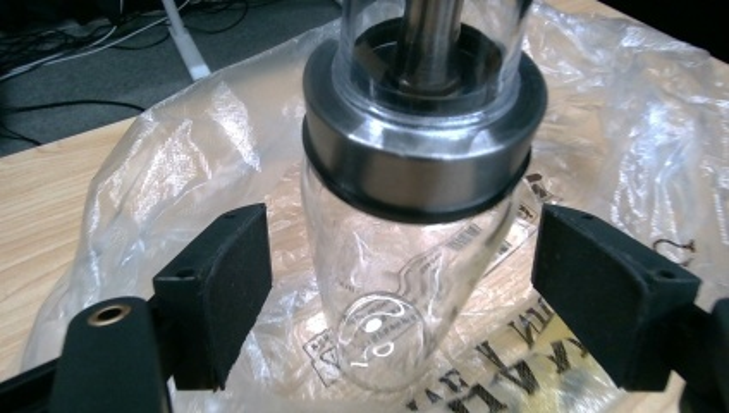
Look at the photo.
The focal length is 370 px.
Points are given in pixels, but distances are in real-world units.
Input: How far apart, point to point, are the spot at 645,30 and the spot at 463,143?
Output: About 0.207 m.
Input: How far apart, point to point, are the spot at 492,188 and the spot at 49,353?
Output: About 0.109 m.
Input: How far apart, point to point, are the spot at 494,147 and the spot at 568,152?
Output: About 0.252 m.
